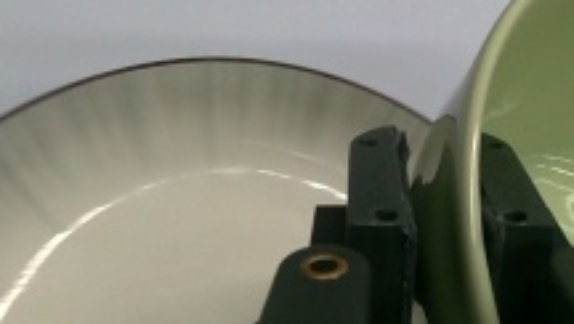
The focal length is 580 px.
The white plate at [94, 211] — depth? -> 16.9 cm.
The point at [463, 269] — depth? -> 7.3 cm.
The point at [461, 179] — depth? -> 7.7 cm.
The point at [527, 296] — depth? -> 7.2 cm.
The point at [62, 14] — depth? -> 21.1 cm.
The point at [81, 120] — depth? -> 16.3 cm.
